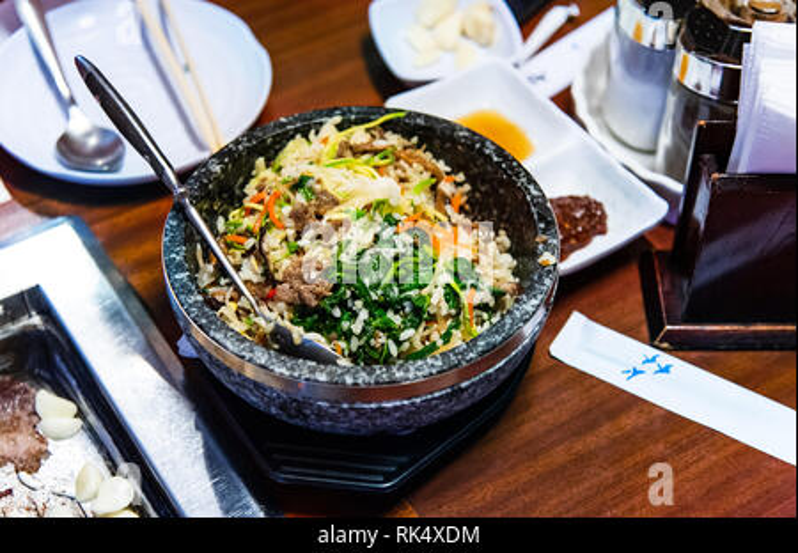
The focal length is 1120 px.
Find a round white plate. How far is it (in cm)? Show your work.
Position in the image: (607, 139)
Edges: (580, 71), (674, 220)
Size in the image = sqrt((674 - 580)^2 + (220 - 71)^2) = 176 px
Real size: about 10.4 cm
Depth = focal length * real size / size in the image = 1120 * 10.4 / 176 = 66.2 cm
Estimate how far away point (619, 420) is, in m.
0.539
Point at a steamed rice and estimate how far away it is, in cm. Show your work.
Position in the image: (360, 249)
Edges: (219, 220), (516, 280)
Size in the image = sqrt((516 - 219)^2 + (280 - 220)^2) = 303 px
Real size: about 14.1 cm
Depth = focal length * real size / size in the image = 1120 * 14.1 / 303 = 52.1 cm
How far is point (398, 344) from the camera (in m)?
0.498
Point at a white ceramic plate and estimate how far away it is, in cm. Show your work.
Position in the image: (550, 153)
Edges: (447, 78), (649, 227)
Size in the image = sqrt((649 - 447)^2 + (227 - 78)^2) = 251 px
Real size: about 14.1 cm
Depth = focal length * real size / size in the image = 1120 * 14.1 / 251 = 62.9 cm
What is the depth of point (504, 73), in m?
0.680
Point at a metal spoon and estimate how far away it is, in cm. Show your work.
Position in the image: (181, 197)
Edges: (75, 59), (316, 360)
Size in the image = sqrt((316 - 75)^2 + (360 - 59)^2) = 386 px
Real size: about 17.6 cm
Depth = focal length * real size / size in the image = 1120 * 17.6 / 386 = 51.1 cm
